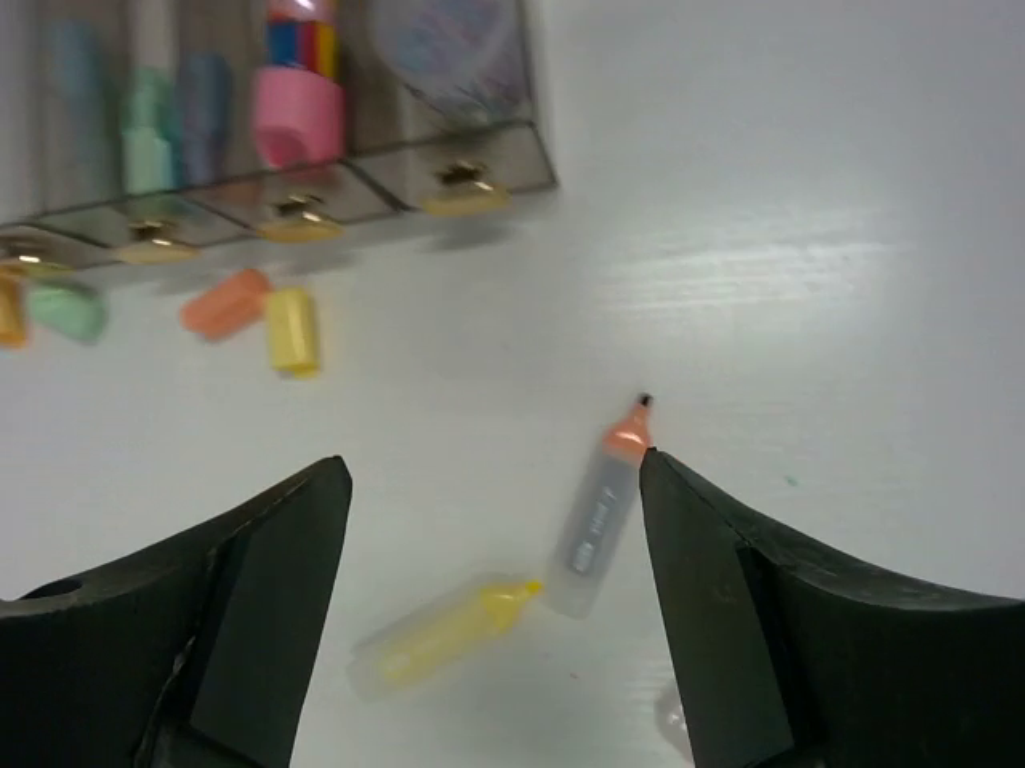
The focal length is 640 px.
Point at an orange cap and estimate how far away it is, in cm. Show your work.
Position in the image: (218, 312)
Edge pixels: (189, 330), (269, 283)
Size in pixels = sqrt((269 - 189)**2 + (330 - 283)**2) = 93 px
Real size ~ 4.8 cm
Depth = focal length * real size / size in pixels = 640 * 4.8 / 93 = 33.0 cm
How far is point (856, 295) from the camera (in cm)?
27.7
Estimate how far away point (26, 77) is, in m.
0.38
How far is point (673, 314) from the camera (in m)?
0.29
